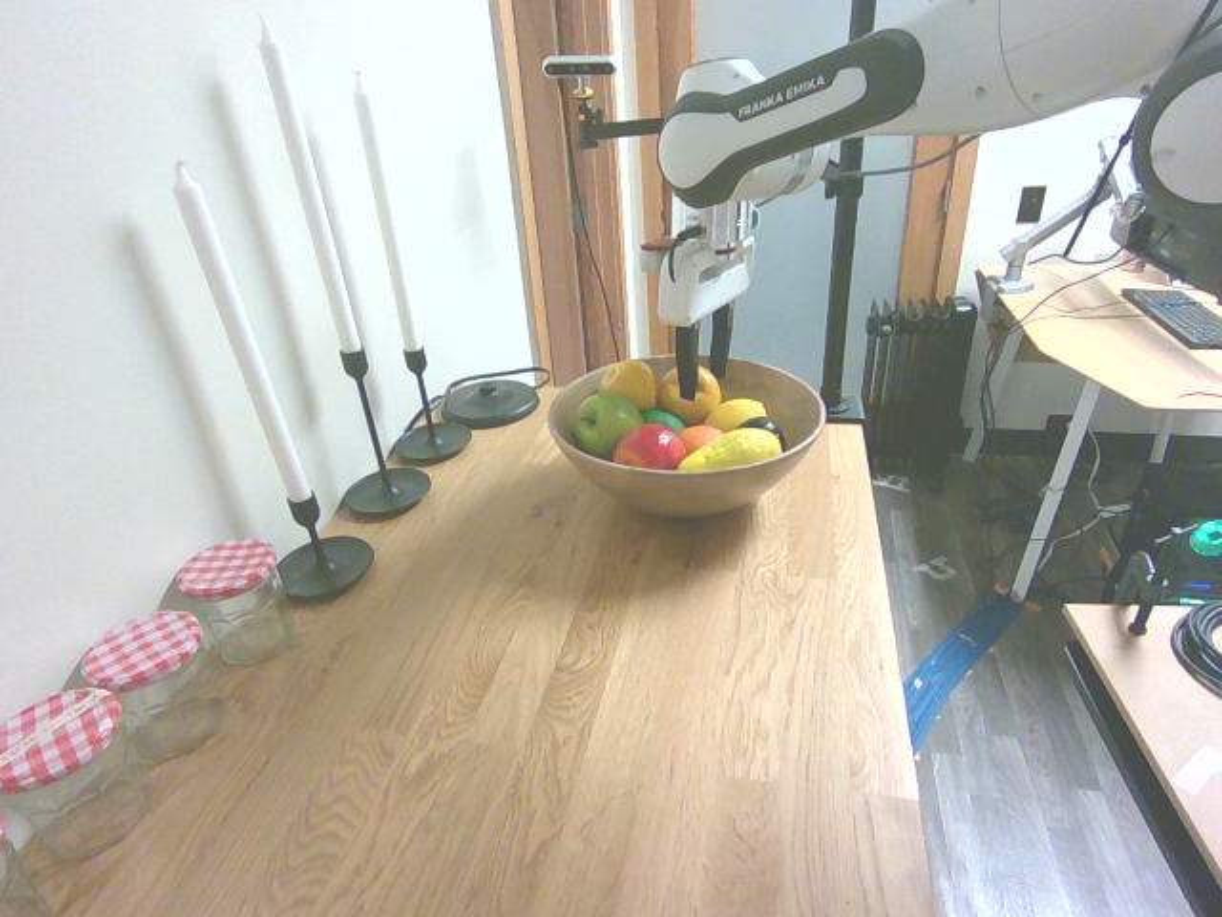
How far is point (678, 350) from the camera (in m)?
0.86
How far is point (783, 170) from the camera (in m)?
0.70
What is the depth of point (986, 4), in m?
0.51
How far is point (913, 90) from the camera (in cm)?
53.5
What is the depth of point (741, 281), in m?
0.91
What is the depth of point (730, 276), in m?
0.88
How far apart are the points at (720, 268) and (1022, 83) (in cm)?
37.7
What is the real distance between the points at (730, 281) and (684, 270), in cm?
12.4
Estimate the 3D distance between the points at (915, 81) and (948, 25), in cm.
4.0
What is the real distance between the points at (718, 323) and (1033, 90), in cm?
44.5
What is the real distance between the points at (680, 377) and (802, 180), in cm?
25.1
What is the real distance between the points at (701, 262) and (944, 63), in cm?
31.0
